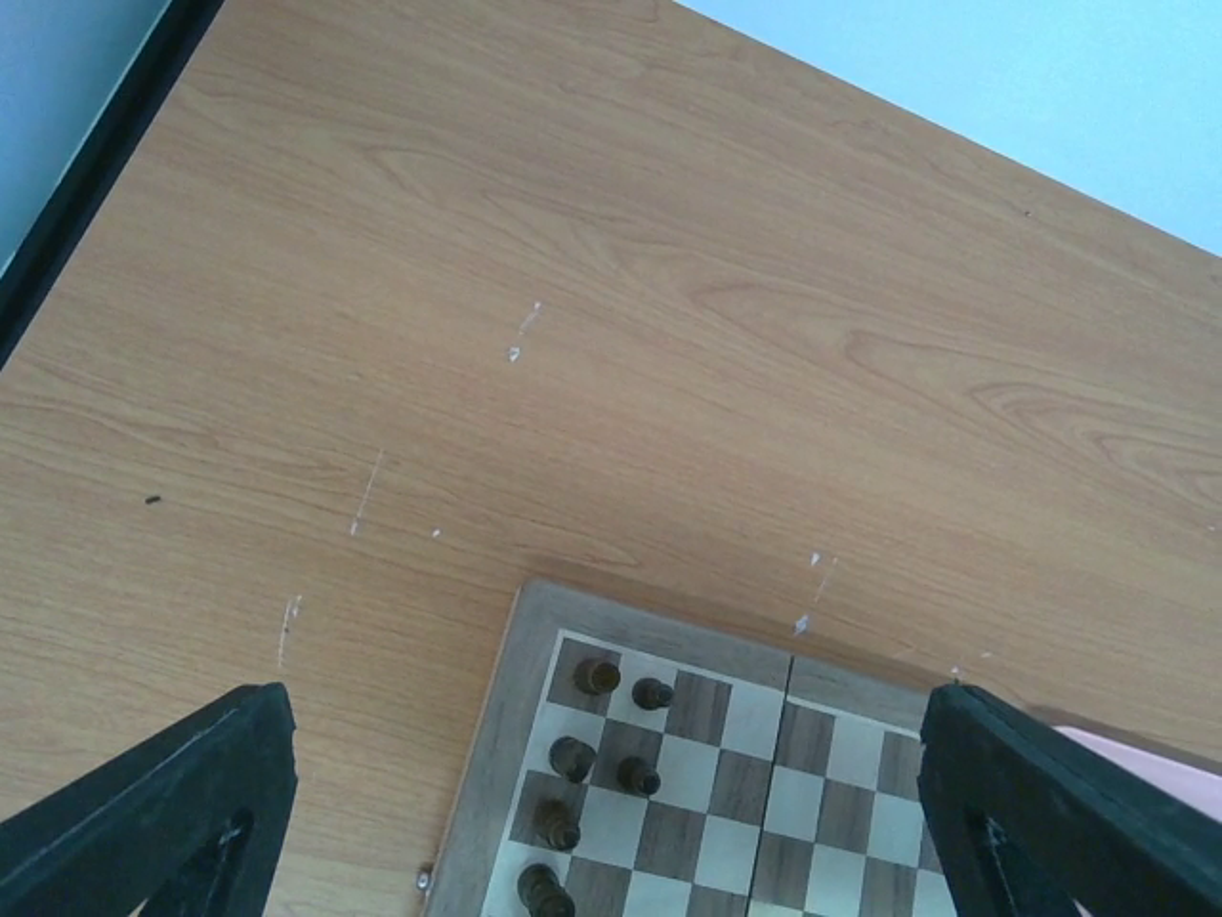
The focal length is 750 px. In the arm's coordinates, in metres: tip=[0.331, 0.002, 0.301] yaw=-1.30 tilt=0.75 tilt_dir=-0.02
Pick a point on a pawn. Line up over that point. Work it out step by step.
Pawn: at (652, 696)
Going straight down, the gripper lands at: (458, 690)
Offset right in the image ≈ 0.088 m
Offset up in the image ≈ -0.003 m
Image right, in the arm's axes = (cos(yaw), sin(yaw)) = (cos(-1.30), sin(-1.30)) = (0.267, -0.964)
Image up, in the arm's axes = (-sin(yaw), cos(yaw)) = (0.964, 0.267)
Move = offset right × image right + offset up × image up = 0.088 × (0.267, -0.964) + (-0.003) × (0.964, 0.267) = (0.021, -0.086) m
Target = tip + move = (0.331, 0.002) + (0.021, -0.086) = (0.352, -0.084) m
Length of the move = √(0.021² + (-0.086)²) = 0.089 m
Already lined up (within 0.02 m)? 0.089 ≥ 0.02, so no
